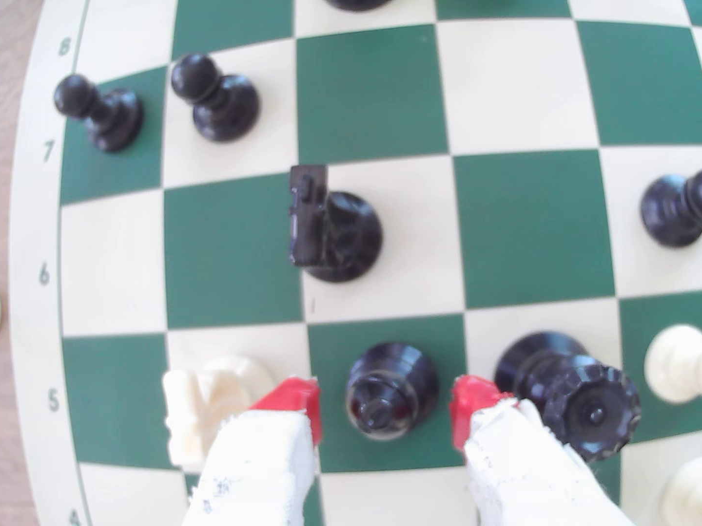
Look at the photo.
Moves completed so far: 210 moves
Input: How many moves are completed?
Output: 210 moves
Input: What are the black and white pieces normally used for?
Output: Playing chess
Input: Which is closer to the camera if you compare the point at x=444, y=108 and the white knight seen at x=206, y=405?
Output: The white knight seen at x=206, y=405.
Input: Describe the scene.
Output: A close view from above shows black and white chess pieces on a green and white board with rank numbers along its left edge. Two white gripper fingers with red tips reach in from the bottom, on either side of a black piece. Most of the pieces in view are black, with a few white ones near the bottom and right.
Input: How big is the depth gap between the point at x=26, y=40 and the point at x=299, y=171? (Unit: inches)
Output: 2.4 inches.
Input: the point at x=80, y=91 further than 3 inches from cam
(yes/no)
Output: Yes.
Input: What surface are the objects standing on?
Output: A green and white checkered board
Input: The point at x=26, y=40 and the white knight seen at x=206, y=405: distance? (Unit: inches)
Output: 6.0 inches.
